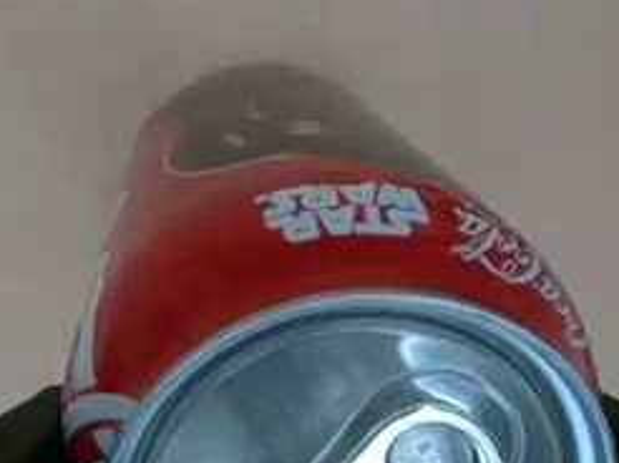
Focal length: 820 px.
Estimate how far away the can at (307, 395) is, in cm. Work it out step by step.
Physical span ≈ 5.4 cm
Opposite edges: (69, 448), (585, 335)
Span in the image = √((585 - 69)² + (448 - 335)²) = 528 px
Depth = focal length · physical span / span in the image = 820 · 5.4 / 528 = 8.4 cm
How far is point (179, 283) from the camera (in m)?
0.082
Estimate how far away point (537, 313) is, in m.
0.080
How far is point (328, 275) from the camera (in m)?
0.077
